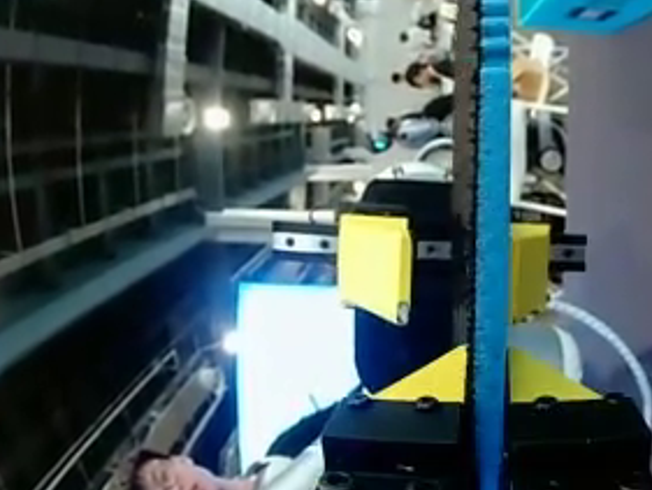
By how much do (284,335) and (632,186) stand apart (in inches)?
64.77

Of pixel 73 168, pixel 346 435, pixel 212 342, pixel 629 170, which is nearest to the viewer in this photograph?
pixel 346 435

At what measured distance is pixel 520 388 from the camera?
0.092 metres

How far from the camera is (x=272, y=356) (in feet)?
6.527

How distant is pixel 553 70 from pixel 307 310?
5.458 ft

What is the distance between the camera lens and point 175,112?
21.637 ft

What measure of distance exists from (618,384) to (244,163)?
7.883 m

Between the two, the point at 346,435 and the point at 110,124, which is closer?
the point at 346,435

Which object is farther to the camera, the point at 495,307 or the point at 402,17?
the point at 402,17

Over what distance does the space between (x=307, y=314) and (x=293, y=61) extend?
6741 mm

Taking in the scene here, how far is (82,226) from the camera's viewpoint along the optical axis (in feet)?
17.689

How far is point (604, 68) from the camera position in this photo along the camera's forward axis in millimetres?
593

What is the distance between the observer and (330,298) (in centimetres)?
204.2

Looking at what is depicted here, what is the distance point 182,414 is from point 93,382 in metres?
1.551

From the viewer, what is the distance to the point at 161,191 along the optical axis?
21.951 feet

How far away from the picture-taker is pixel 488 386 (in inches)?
3.47

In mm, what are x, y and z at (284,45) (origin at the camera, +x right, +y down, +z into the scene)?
(-849, -3273, 7802)

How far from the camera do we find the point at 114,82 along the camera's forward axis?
5.520 m

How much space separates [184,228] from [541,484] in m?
7.362

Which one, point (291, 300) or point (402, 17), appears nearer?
point (291, 300)

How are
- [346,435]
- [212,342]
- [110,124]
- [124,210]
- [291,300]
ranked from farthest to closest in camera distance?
1. [212,342]
2. [124,210]
3. [110,124]
4. [291,300]
5. [346,435]

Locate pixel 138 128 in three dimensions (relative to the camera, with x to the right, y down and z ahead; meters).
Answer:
(-2.582, -1.380, 6.068)

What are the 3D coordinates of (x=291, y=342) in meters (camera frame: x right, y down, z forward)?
(-0.157, 0.398, 2.001)
